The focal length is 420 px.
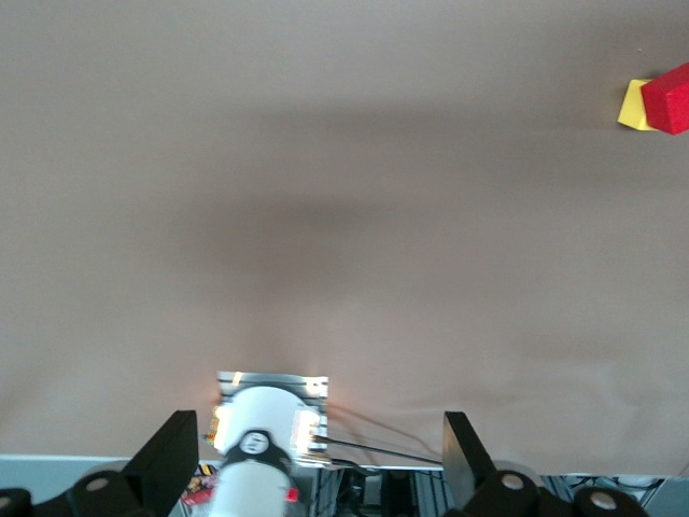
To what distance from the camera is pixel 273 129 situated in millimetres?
528

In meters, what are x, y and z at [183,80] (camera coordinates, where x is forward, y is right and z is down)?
(0.497, -0.197, -0.219)

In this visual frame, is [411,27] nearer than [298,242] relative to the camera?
Yes

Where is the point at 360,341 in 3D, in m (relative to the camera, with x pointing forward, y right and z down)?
(0.711, 0.021, 0.134)

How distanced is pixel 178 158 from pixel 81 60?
0.485ft

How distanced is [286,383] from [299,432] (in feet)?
0.287

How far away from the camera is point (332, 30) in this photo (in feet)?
1.542

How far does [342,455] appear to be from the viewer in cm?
87.3

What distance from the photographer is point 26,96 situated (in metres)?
0.506

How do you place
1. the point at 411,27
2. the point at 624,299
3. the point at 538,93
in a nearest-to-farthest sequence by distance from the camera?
1. the point at 411,27
2. the point at 538,93
3. the point at 624,299

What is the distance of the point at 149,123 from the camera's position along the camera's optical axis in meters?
0.523

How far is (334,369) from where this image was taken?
2.449 feet

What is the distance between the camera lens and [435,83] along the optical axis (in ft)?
1.635

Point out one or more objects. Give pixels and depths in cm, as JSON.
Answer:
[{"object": "red block", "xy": [670, 97], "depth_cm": 42.3}, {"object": "yellow cube", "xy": [632, 106], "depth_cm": 49.5}]

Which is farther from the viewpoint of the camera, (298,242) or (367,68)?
(298,242)

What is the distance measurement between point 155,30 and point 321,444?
763 millimetres

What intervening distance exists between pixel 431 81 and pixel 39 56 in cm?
46.1

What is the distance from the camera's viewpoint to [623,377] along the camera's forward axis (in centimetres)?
75.3
